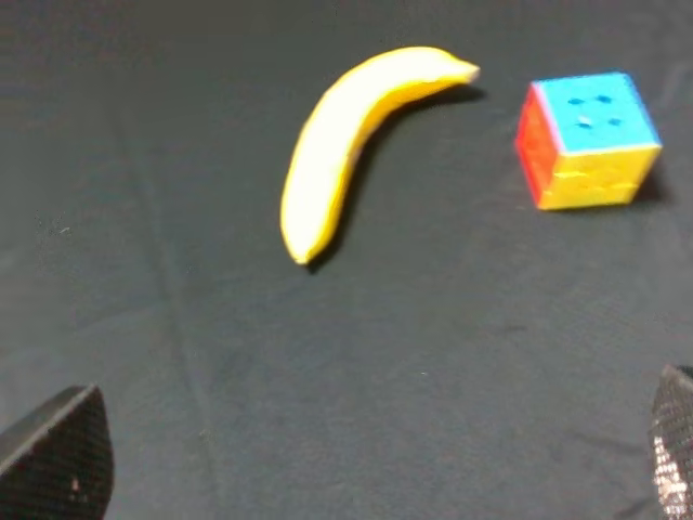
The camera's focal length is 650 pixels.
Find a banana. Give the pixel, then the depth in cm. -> (347, 140), 40.3 cm
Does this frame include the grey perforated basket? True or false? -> false
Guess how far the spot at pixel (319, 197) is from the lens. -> Close to 38.6 cm.
